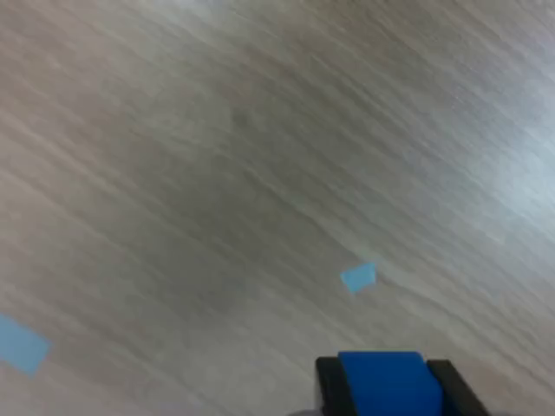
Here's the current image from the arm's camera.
(1) If I'm looking through this camera, how far away is the spot at (x=467, y=349)? In cm, please. Just the number.
Solution: 24.8
(2) Is it the case that the spot at (x=55, y=82) is closer to the camera than the spot at (x=552, y=388)?
Solution: yep
(3) Camera distance of the spot at (x=335, y=133)? In cm, please. Just the number.
Solution: 22.5
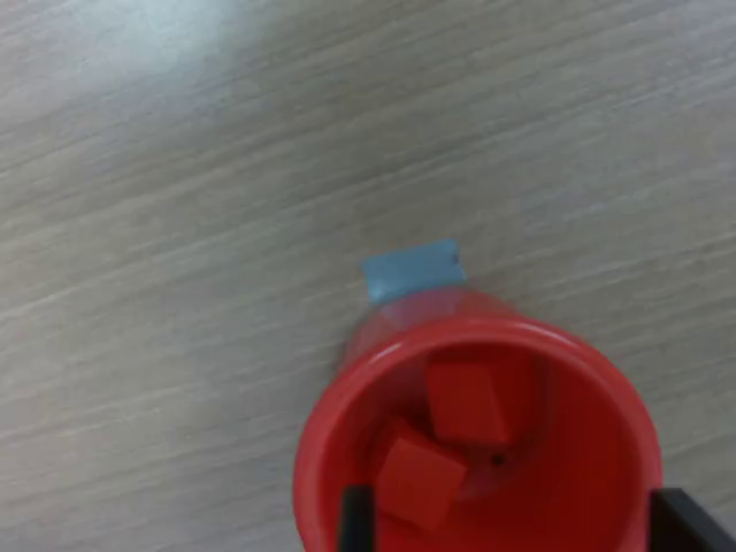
(4) If I'm looking through this camera, how far away is the spot at (x=720, y=150)? In cm, please. Just the number.
Solution: 23.9
(5) Camera distance of the spot at (x=41, y=400)? In cm, please. Just the number.
Solution: 25.4
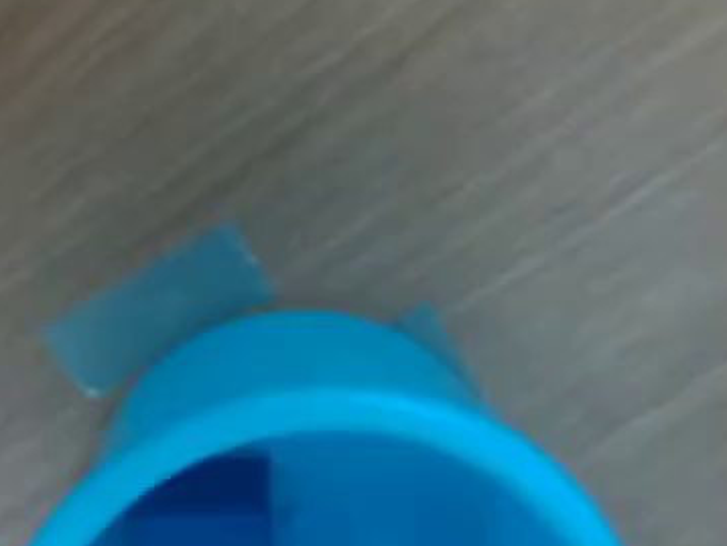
(6) If I'm looking through this camera, how far away is the spot at (x=496, y=254)? In cm, please. Just the number.
Solution: 24.8
(7) Camera distance of the spot at (x=630, y=506)? In cm, please. Just the number.
Solution: 26.5
